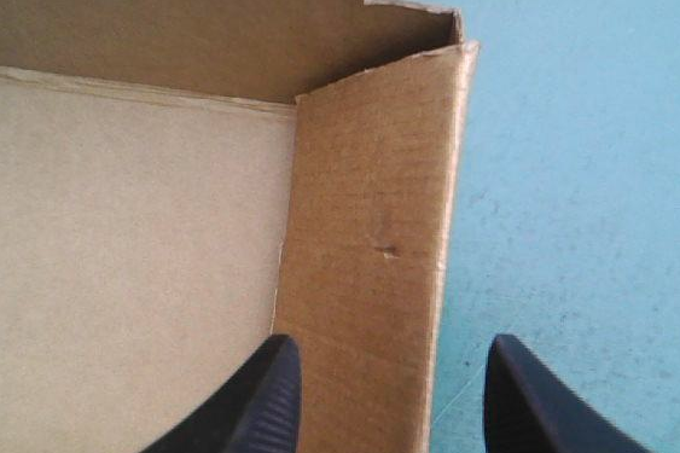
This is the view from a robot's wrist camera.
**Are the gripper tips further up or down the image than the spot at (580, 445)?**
Up

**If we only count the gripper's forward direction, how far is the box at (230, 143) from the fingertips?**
16.0 cm

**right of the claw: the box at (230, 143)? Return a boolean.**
False

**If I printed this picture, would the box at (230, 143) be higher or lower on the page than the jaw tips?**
Higher

